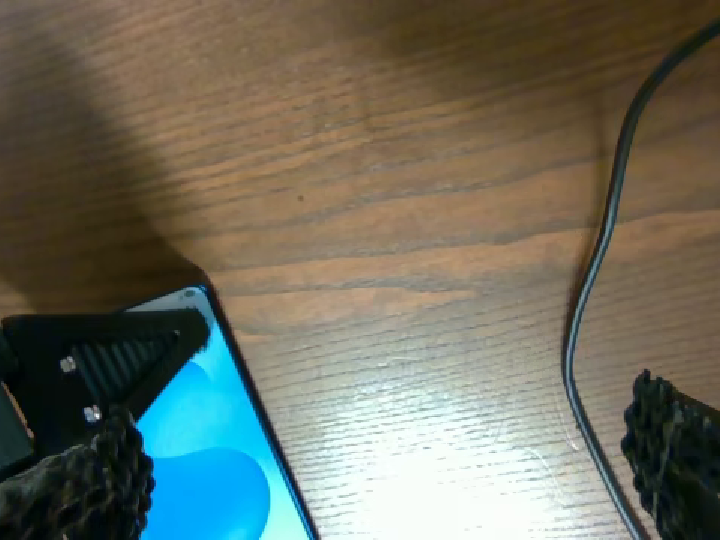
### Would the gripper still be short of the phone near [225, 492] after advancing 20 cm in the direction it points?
no

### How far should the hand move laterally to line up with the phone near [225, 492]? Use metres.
0.07 left

